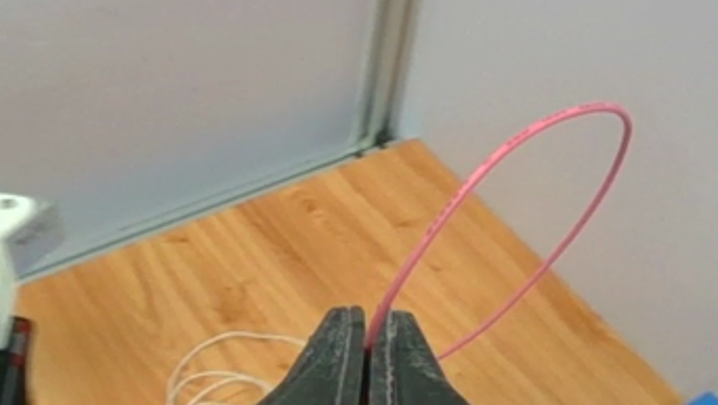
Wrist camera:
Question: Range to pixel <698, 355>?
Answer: About 28.0 in.

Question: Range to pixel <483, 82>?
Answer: About 32.3 in.

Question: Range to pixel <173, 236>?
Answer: About 31.5 in.

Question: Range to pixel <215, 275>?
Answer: About 30.4 in.

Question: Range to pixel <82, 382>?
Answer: About 26.8 in.

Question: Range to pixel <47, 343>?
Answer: About 27.7 in.

